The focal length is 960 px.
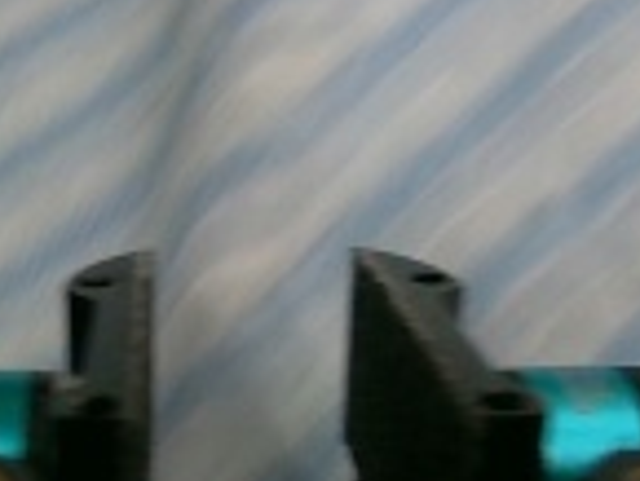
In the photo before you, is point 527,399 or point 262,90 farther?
point 262,90

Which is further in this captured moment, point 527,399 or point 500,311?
point 500,311

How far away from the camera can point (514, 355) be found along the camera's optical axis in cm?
12.6

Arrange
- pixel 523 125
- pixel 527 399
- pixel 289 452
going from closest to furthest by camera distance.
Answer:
pixel 527 399 → pixel 289 452 → pixel 523 125

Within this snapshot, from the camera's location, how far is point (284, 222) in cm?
13.6

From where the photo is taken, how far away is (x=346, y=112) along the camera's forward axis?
0.476 ft

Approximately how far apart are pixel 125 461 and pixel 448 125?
0.281 ft

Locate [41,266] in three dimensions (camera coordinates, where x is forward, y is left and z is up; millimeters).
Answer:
(136, 41, -4)

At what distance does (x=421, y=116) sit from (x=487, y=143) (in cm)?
1.0

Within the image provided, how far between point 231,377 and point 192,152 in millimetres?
36

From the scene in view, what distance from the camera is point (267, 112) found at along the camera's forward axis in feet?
0.478

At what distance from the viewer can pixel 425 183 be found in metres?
0.139

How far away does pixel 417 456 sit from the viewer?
8.2 cm

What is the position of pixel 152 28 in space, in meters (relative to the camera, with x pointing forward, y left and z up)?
(0.156, 0.028, 0.034)

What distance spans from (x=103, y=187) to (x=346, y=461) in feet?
0.186

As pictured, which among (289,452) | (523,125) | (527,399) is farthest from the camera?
(523,125)

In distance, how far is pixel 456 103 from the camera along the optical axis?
0.146 meters

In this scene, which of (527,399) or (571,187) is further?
(571,187)

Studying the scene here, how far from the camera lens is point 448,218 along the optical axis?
13.6 cm

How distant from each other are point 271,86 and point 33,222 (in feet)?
0.136

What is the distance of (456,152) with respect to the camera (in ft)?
0.464

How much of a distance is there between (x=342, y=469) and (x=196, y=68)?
70mm

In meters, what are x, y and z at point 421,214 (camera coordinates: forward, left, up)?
(0.137, -0.013, 0.003)
